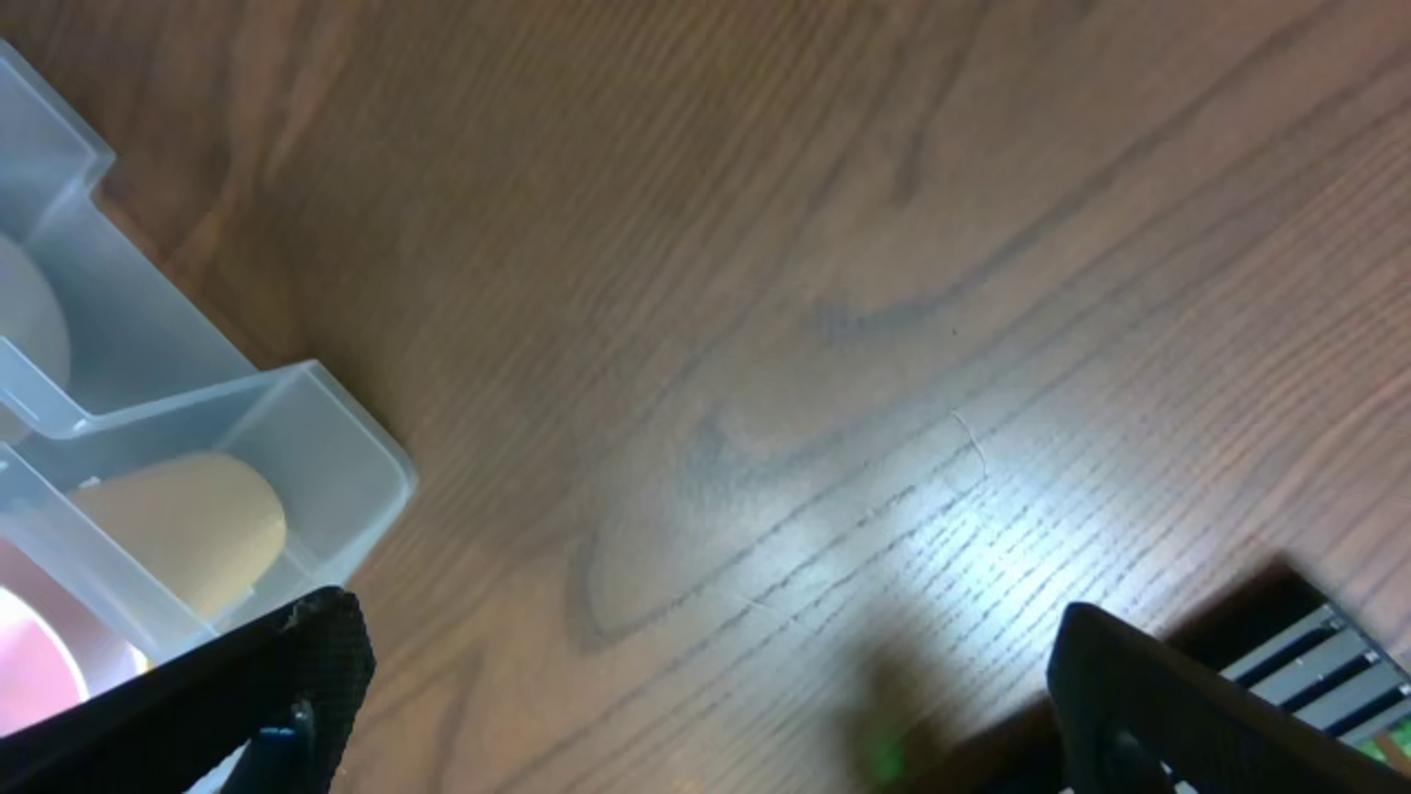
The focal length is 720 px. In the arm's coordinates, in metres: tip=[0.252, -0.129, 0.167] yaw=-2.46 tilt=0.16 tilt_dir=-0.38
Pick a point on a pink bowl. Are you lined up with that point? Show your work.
Pink bowl: at (40, 680)
Going straight down, the gripper lands at: (740, 354)
Offset right in the image ~ -0.196 m
Offset up in the image ~ -0.077 m
Image right, in the arm's axes = (cos(yaw), sin(yaw)) = (cos(-2.46), sin(-2.46)) = (-0.777, -0.630)
Image up, in the arm's axes = (-sin(yaw), cos(yaw)) = (0.630, -0.777)
Move = offset right * image right + offset up * image up = -0.196 * (-0.777, -0.630) + (-0.077) * (0.630, -0.777) = (0.104, 0.183) m
New position = tip + move = (0.252, -0.129) + (0.104, 0.183) = (0.356, 0.054) m
Distance to move = sqrt(0.104**2 + 0.183**2) = 0.210 m
Lined up (within 0.02 m)? 0.210 >= 0.02, so no
